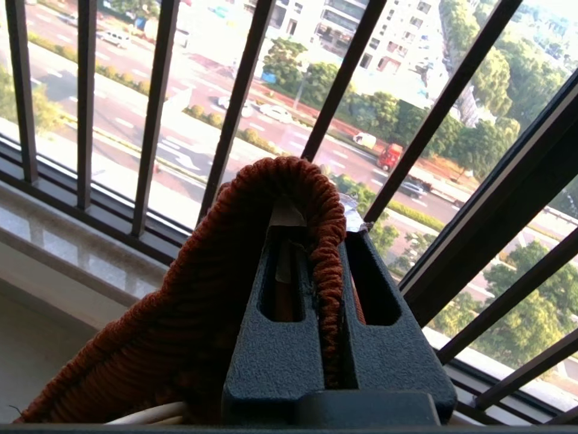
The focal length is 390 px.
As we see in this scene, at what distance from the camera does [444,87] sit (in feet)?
1.729

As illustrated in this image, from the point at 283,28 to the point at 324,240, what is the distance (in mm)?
520

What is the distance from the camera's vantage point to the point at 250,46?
570mm

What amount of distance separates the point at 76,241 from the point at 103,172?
15.5 centimetres

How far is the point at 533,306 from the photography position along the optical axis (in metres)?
0.707

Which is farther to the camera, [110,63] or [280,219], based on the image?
[110,63]

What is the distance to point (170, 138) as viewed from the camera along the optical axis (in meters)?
0.722

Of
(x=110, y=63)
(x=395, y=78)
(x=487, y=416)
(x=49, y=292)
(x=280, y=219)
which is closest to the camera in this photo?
(x=280, y=219)

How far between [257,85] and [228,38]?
0.257ft

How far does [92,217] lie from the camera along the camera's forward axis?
31.71 inches

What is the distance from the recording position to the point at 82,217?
0.810m

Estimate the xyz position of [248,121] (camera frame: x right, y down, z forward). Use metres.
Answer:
(-0.066, -0.159, 0.650)

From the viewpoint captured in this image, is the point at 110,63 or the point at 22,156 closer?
the point at 110,63

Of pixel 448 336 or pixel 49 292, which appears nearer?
pixel 448 336

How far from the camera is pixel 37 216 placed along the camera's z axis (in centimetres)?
81.5

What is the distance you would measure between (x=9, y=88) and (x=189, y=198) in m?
0.422

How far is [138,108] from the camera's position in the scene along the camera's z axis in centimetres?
70.0

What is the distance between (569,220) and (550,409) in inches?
16.90

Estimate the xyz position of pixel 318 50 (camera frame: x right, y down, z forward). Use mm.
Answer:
(43, -233, 550)

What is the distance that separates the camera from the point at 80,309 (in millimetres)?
905

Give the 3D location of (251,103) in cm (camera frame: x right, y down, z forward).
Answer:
(-5.8, -18.3, 62.8)

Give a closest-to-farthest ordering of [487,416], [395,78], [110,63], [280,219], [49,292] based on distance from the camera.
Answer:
[280,219], [395,78], [110,63], [487,416], [49,292]

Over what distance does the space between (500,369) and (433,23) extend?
2.256ft
